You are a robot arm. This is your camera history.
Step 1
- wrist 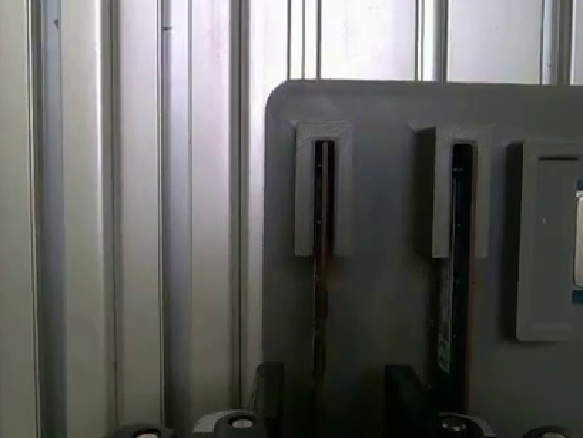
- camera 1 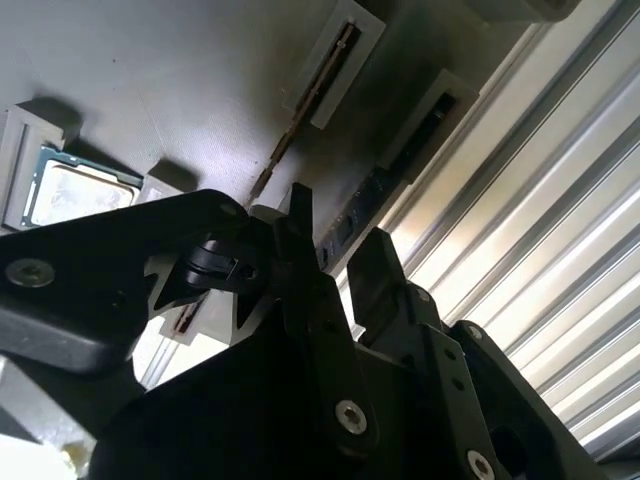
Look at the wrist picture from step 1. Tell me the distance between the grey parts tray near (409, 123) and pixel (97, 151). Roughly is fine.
approximately 10 cm
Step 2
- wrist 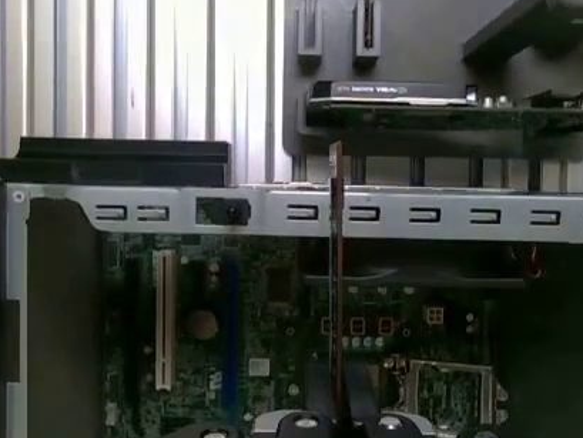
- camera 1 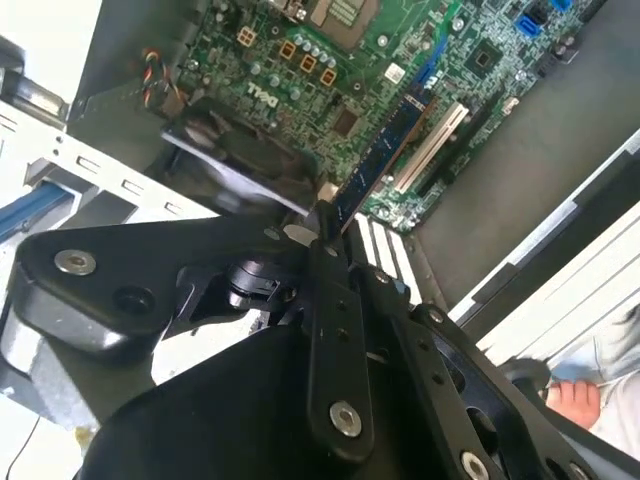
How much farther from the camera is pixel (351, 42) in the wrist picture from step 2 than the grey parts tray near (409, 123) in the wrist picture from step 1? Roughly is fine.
20 cm
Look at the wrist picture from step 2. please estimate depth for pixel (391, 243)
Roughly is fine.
approximately 22 cm
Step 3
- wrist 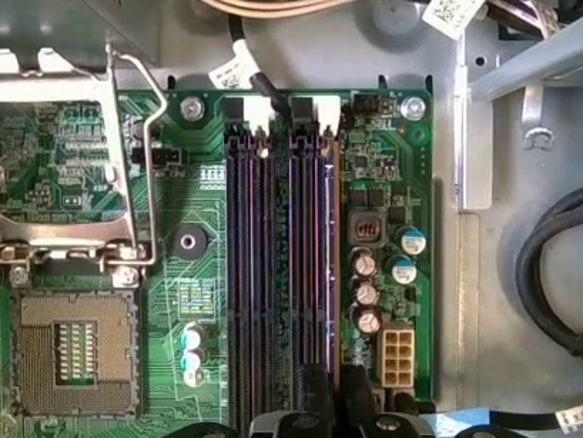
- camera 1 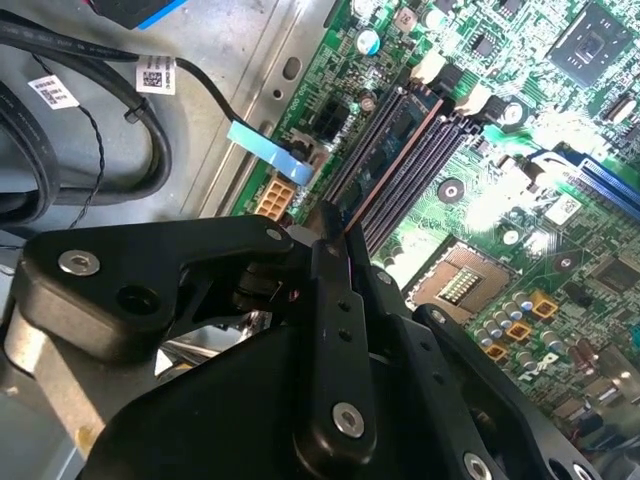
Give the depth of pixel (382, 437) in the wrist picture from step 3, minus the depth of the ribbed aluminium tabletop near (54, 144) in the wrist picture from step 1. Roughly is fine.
-6 cm
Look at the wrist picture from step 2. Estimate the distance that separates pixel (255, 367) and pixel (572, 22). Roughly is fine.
approximately 26 cm
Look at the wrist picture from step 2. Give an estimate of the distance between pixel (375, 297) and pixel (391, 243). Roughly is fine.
approximately 15 cm
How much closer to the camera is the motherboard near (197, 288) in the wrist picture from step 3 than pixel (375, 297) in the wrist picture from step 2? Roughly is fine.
18 cm
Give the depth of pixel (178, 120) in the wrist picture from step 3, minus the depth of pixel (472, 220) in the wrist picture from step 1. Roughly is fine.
4 cm
